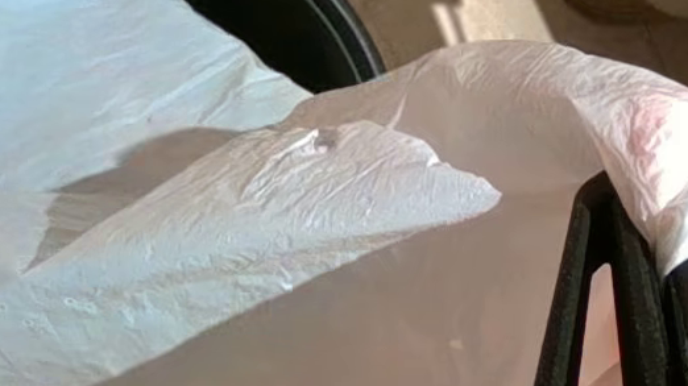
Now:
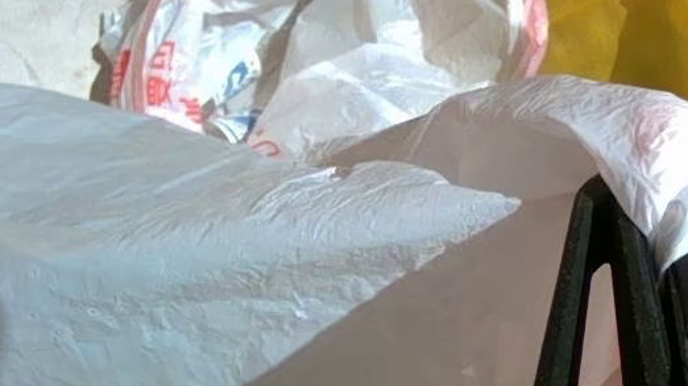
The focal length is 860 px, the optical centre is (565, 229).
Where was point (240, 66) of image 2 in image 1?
out of view
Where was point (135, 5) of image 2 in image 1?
out of view
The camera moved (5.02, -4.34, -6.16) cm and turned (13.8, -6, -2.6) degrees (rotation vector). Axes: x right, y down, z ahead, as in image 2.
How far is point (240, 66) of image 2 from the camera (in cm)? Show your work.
Same point in image 1: out of view, so can't triangulate
Estimated depth: about 66.3 cm
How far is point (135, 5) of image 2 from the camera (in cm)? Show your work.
Same point in image 1: out of view, so can't triangulate
Estimated depth: about 69.7 cm
